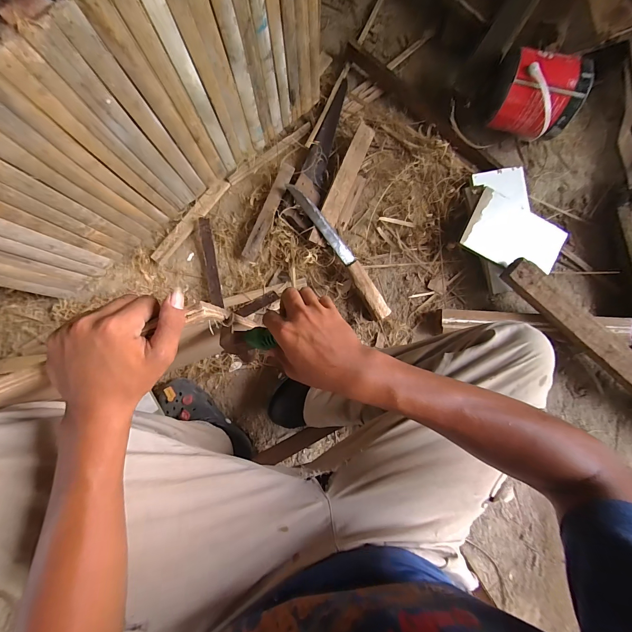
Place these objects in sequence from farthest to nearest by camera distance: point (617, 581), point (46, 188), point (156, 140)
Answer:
point (156, 140)
point (46, 188)
point (617, 581)

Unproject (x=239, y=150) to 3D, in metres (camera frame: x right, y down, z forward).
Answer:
(-0.176, -0.380, 0.704)

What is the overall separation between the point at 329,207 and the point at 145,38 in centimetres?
43.1

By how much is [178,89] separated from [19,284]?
476 millimetres

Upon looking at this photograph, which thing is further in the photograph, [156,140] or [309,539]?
[156,140]

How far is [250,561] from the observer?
35.4cm

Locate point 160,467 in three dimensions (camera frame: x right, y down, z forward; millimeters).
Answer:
(-172, 169, 341)

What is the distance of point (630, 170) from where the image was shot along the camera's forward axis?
743mm

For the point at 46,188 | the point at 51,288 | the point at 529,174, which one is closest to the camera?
the point at 46,188

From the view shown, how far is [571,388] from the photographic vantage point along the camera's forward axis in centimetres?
74.8

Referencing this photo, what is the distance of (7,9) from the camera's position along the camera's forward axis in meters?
0.315

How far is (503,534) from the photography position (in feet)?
2.330

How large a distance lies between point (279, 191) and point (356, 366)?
1.836 feet

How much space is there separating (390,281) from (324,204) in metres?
0.248

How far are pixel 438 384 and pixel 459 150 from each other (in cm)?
69.7

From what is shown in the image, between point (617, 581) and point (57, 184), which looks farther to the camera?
point (57, 184)

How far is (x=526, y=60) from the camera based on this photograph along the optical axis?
62.0 cm

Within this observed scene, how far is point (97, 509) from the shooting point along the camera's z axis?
256 mm

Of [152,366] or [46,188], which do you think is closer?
[152,366]

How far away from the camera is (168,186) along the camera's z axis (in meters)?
0.644

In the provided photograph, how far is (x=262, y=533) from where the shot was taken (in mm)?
363

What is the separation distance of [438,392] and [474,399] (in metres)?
0.037

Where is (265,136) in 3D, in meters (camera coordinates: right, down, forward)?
(-0.119, -0.422, 0.722)
